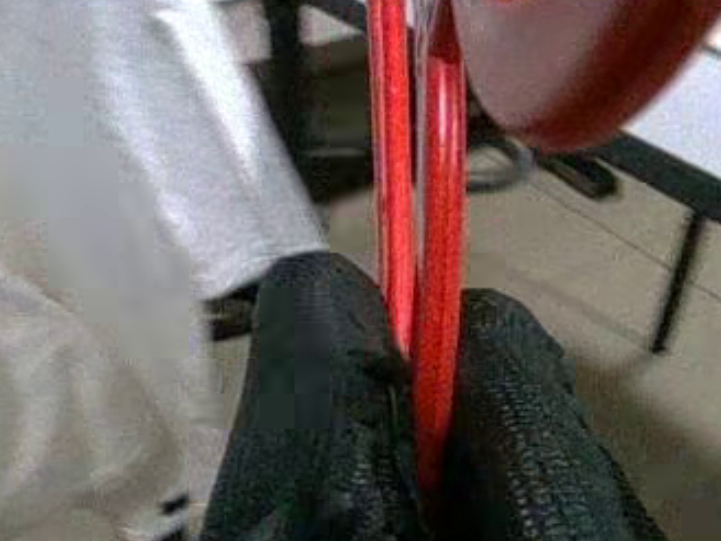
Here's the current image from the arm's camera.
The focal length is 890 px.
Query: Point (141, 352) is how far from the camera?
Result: 22.3 in.
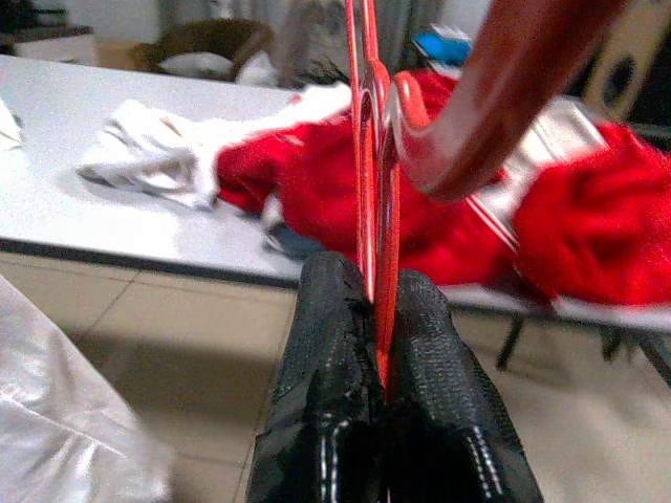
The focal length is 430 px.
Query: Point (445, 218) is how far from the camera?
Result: 12.8 in.
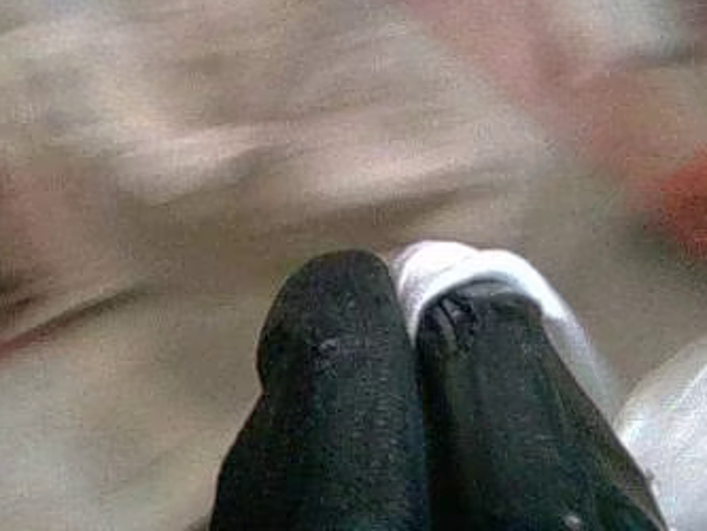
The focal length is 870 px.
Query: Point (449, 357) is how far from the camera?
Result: 2.9 in.
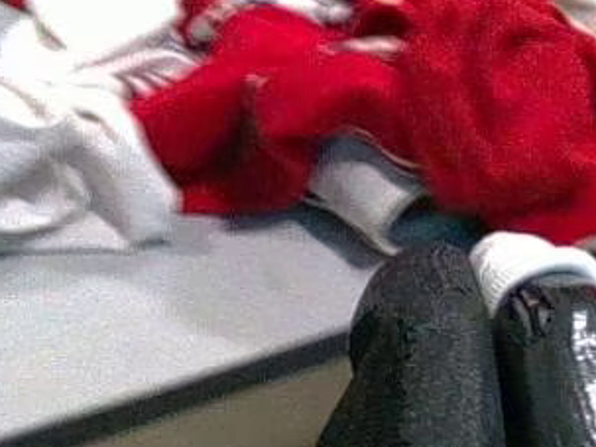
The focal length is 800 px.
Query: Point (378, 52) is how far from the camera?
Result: 13.3 in.
